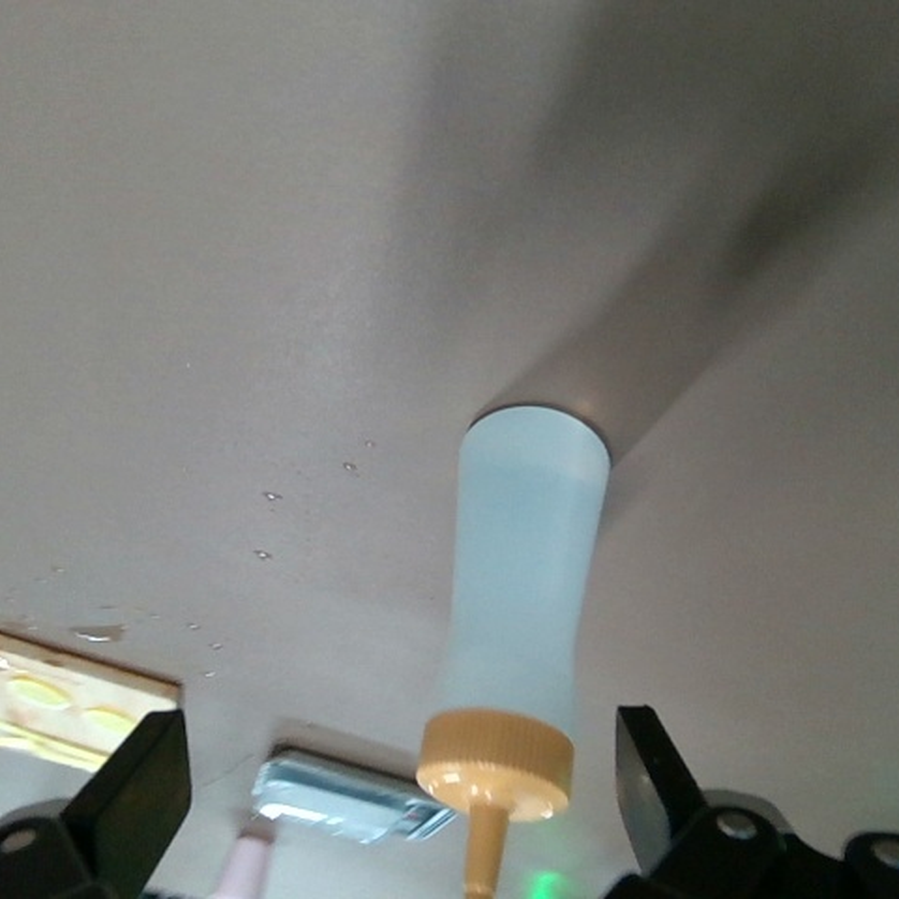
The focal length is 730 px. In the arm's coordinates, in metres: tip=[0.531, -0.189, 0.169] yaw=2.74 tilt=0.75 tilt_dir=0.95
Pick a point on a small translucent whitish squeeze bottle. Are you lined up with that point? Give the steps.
Small translucent whitish squeeze bottle: pixel (495, 759)
Where the gripper would land if lowered straight down: (508, 275)
Offset right in the image ≈ 0.021 m
Offset up in the image ≈ -0.079 m
Image right, in the arm's axes = (cos(yaw), sin(yaw)) = (cos(2.74), sin(2.74)) = (-0.920, 0.391)
Image up, in the arm's axes = (-sin(yaw), cos(yaw)) = (-0.391, -0.920)
Move = offset right × image right + offset up × image up = 0.021 × (-0.920, 0.391) + (-0.079) × (-0.391, -0.920) = (0.012, 0.081) m
Goal = tip + move = (0.531, -0.189) + (0.012, 0.081) = (0.543, -0.108) m
Length of the move = √(0.012² + 0.081²) = 0.082 m
Lined up (within 0.02 m)? 0.082 ≥ 0.02, so no
